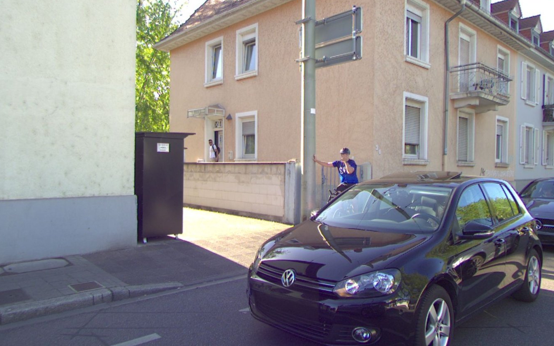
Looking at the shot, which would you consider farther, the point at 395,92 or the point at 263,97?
the point at 263,97

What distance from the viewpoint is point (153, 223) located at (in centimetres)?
731

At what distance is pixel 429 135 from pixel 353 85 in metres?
3.73

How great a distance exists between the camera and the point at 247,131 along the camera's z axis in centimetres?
1665

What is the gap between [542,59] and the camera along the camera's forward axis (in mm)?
24049

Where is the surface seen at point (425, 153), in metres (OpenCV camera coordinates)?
(5.13, -0.66, 14.87)

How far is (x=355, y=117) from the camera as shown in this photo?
42.3 feet

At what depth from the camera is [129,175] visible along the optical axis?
6947 mm

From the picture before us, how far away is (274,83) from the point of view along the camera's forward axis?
1526cm

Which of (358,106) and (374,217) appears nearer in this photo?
(374,217)

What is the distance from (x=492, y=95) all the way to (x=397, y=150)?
5.62 meters

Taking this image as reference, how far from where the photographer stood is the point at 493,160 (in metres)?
19.2

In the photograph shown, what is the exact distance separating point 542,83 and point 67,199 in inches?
1013

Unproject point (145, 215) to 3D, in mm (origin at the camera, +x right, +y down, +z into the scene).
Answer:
(-2377, 737, 7257)

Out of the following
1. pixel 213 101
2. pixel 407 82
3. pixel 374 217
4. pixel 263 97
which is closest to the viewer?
pixel 374 217

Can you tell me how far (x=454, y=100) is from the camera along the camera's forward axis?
53.5ft

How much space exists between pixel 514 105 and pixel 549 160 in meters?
6.52

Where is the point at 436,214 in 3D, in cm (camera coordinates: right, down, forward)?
(157, 39, 426)

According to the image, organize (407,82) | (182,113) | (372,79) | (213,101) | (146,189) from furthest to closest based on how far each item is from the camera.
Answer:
(182,113) → (213,101) → (407,82) → (372,79) → (146,189)

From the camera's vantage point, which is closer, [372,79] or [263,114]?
[372,79]

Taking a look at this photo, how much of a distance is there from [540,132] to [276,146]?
17.0 m

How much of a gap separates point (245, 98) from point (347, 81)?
481 cm

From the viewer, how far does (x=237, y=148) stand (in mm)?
16835
